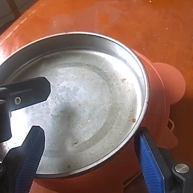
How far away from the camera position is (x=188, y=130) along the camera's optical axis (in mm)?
179

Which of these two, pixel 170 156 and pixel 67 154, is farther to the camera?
pixel 67 154

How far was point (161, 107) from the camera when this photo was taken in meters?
0.144

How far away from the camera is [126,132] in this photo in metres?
0.130

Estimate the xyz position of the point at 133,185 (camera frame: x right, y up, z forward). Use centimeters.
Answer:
(3.3, -8.2, 16.2)

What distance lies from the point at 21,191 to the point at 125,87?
10.5 centimetres

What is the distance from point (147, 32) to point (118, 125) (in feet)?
0.563

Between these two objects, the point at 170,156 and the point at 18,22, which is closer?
the point at 170,156

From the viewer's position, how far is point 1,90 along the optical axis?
10.3cm

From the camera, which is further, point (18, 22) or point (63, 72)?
point (18, 22)

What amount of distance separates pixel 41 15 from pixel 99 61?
0.214m

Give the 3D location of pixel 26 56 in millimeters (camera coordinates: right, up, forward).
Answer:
(-68, 38, 179)

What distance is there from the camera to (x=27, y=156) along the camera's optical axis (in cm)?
9.1

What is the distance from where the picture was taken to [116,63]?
16.1 centimetres

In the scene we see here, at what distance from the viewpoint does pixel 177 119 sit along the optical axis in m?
0.187

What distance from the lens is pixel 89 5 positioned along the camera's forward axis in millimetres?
310

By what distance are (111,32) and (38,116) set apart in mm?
170
